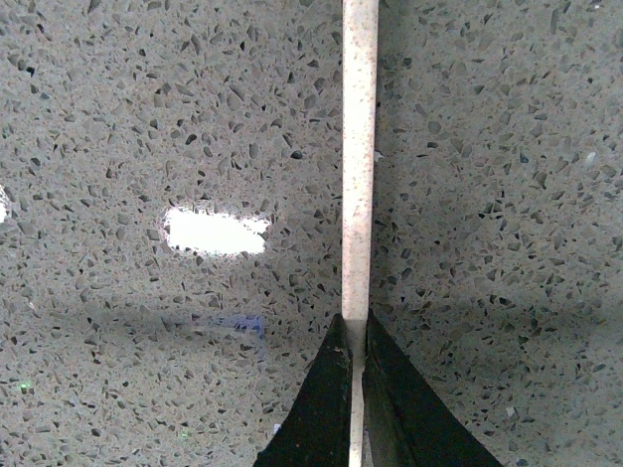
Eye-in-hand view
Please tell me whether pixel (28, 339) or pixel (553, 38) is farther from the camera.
pixel (28, 339)
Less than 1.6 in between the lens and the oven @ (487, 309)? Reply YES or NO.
The camera can't see the oven from here.
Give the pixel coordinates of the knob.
There isn't a knob in this view.
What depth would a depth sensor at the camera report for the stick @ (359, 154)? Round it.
~3 in
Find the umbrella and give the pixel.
I can't tell, because I don't see any umbrella.
